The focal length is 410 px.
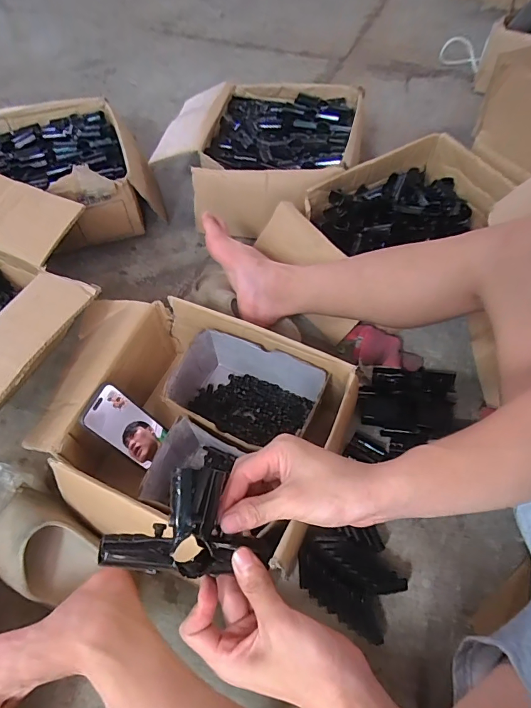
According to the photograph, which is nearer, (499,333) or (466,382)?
(499,333)

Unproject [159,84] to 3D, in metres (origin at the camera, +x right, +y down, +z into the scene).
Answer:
(-0.322, -0.801, 1.301)

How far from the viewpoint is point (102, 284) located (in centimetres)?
85.5

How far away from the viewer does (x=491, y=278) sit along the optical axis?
512 millimetres

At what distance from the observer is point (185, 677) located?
1.209ft

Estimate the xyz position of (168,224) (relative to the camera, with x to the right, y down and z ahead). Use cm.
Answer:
(-21.9, -28.5, 94.4)

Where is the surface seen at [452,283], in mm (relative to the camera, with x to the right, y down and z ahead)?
(239, -88, 552)

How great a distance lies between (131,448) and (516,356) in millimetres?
515

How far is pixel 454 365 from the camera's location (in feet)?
2.419

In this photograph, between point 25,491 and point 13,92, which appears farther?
point 13,92

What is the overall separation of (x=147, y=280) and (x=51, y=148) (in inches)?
15.58

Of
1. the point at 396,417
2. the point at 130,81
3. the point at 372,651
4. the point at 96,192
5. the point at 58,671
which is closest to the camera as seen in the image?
the point at 58,671

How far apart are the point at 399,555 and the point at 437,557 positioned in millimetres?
51

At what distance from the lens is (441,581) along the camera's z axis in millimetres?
539

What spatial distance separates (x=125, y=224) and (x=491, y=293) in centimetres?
71.9

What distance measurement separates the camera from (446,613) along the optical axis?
0.518 meters

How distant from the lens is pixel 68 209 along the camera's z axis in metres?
0.732

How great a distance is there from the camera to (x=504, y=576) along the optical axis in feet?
1.788

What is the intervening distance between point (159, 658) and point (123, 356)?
383 millimetres

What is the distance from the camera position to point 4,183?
785 millimetres

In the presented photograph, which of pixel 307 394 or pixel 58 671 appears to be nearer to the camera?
pixel 58 671

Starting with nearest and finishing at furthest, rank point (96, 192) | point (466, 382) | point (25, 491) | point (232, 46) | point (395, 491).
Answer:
point (395, 491) < point (25, 491) < point (466, 382) < point (96, 192) < point (232, 46)

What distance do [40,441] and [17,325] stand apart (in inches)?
6.94
